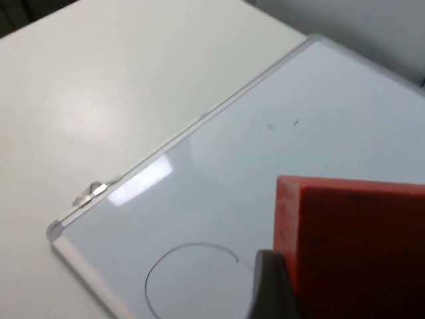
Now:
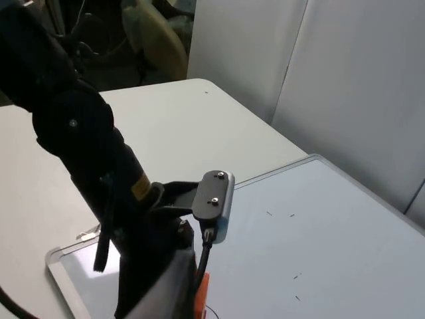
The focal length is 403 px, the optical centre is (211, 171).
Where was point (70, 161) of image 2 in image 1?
moved
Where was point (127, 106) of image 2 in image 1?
[89, 24]
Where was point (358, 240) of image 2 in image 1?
[372, 134]
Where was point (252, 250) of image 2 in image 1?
[258, 174]
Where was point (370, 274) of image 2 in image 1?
[387, 172]
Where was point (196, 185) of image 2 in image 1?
moved
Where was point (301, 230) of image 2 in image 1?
[308, 137]
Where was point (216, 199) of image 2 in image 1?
moved
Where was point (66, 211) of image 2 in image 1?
[55, 176]
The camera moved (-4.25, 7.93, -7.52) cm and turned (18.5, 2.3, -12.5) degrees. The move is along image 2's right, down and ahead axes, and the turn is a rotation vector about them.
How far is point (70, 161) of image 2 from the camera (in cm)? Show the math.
Match in image 1: it moved, so can't triangulate
Estimated depth ≈ 30.8 cm
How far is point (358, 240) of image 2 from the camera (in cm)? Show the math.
Match in image 1: (372, 134)
Lens distortion: small
Without the rotation = (372, 134) rotated by (-18.5, -2.3, 12.5) degrees = (349, 300)
Disparity in y = 300 - 240 = 60 px
Pixels from centre = 300 - 171 = 129 px
Depth = (focal length × move down - pixels from centre × move ahead) / disparity = (403 × 7.93 - 129 × (-7.52)) / 60 = (3195.79 - (-970.08)) / 60 = 4165.87 / 60 = 69.4 cm
